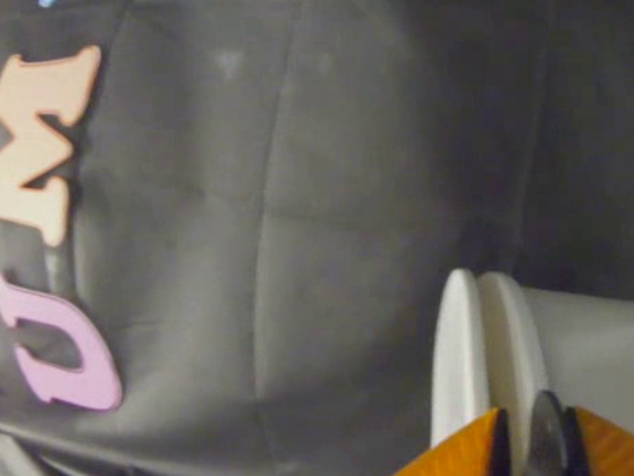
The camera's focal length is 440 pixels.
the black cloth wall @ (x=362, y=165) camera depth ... 56.1 cm
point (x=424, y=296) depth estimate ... 57.1 cm
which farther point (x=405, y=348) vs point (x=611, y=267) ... point (x=405, y=348)
